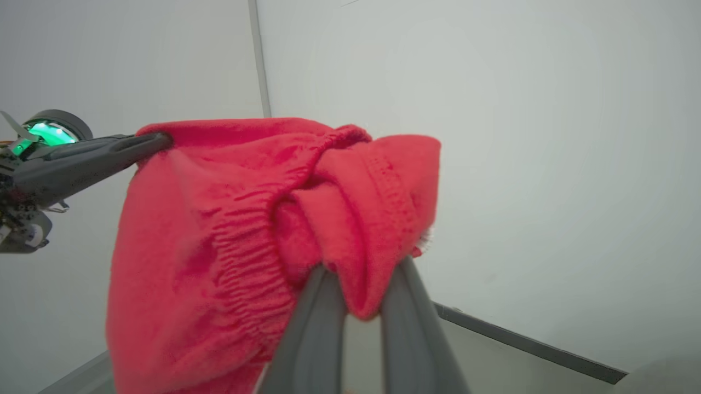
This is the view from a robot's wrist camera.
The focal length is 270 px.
depth check: the point at (531, 121) vs the point at (449, 102), which is farther
=> the point at (449, 102)
how far is it the point at (396, 77) to the point at (531, 121)
Round it.
=> 33 centimeters
How do the point at (396, 77) and the point at (304, 81) compare, which is closer to the camera?
=> the point at (396, 77)
